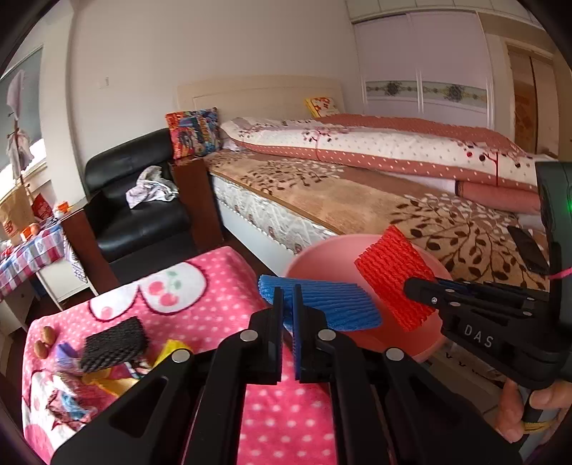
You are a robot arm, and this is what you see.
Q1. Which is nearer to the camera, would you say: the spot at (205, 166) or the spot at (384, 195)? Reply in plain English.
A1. It looks like the spot at (384, 195) is nearer.

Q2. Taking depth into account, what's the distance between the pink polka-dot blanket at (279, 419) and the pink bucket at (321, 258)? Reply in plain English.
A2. 23 cm or so.

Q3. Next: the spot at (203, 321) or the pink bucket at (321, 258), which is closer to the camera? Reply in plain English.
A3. Looks like the spot at (203, 321).

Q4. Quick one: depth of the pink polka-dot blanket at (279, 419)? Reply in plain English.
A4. 15 cm, roughly.

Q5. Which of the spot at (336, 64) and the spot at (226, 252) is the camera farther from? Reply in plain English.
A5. The spot at (336, 64) is more distant.

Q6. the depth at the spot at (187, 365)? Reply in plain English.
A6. Roughly 6 cm from the viewpoint.

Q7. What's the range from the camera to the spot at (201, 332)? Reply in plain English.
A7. It's roughly 24 cm from the lens.

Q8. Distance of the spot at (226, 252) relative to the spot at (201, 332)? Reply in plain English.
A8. Close to 16 cm.

